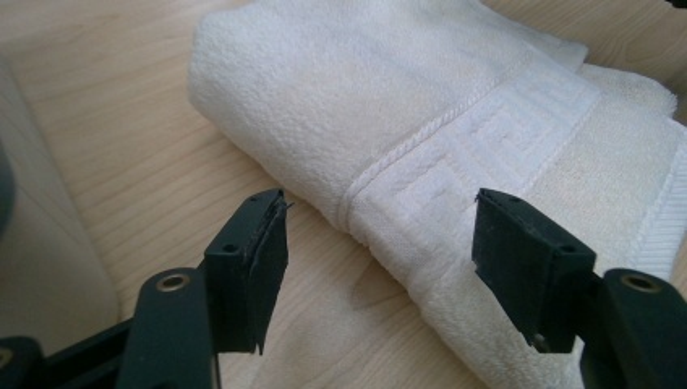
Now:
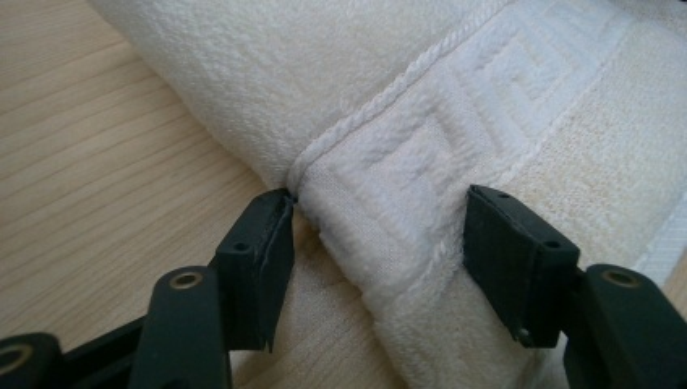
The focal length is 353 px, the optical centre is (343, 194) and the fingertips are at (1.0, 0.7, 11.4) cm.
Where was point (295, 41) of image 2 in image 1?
[338, 115]
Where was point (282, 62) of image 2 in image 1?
[330, 129]
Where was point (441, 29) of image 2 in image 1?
[442, 107]
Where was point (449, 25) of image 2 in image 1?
[448, 104]
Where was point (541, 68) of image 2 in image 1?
[526, 128]
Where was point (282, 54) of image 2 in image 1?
[329, 124]
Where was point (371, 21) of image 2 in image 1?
[392, 102]
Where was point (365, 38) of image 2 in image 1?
[387, 110]
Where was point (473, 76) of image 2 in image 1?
[469, 137]
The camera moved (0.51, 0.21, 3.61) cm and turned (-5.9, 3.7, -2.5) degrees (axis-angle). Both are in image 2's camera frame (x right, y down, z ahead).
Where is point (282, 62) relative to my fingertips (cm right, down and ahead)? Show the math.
Match in image 1: (330, 129)
Lens distortion: small
Without the rotation = (330, 129) rotated by (5.9, -3.7, 2.5) degrees = (310, 89)
Parallax in x = 310 - 282 = 28 px
Pixels from centre = 310 - 343 = -33 px
Depth = (focal length · move right - pixels from centre · move ahead) / parallax = (353 · 0.51 - (-33) · 3.61) / 28 = (180.03 - (-119.13)) / 28 = 299.16 / 28 = 10.7 cm
Right of the camera = (x - centre x) · depth / focal length = (282 - 343) · 10.7 / 353 = -1.8 cm
Down from the camera = (y - centre y) · depth / focal length = (62 - 194) · 10.7 / 353 = -4.0 cm
Offset = (right, down, depth) - fingertips = (-1.8, -4.0, 10.7) - (1.0, 0.7, 11.4) = (-2.8, -4.7, -0.7) cm
Would the fingertips close on that exact spot? no
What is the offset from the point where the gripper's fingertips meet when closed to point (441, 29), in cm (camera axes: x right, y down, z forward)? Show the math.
Match in image 1: (442, 107)
Lens distortion: small
Without the rotation = (442, 107) rotated by (5.9, -3.7, 2.5) degrees = (425, 73)
Parallax in y = 73 - 29 = 44 px
Pixels from centre = 73 - 194 = -121 px
Depth = (focal length · move down - pixels from centre · move ahead) / parallax = (353 · 0.21 - (-121) · 3.61) / 44 = (74.13 - (-436.81)) / 44 = 510.94 / 44 = 11.6 cm
Right of the camera = (x - centre x) · depth / focal length = (441 - 343) · 11.6 / 353 = 3.2 cm
Down from the camera = (y - centre y) · depth / focal length = (29 - 194) · 11.6 / 353 = -5.4 cm
Offset = (right, down, depth) - fingertips = (3.2, -5.4, 11.6) - (1.0, 0.7, 11.4) = (2.2, -6.1, 0.2) cm
Would the fingertips close on that exact spot? no
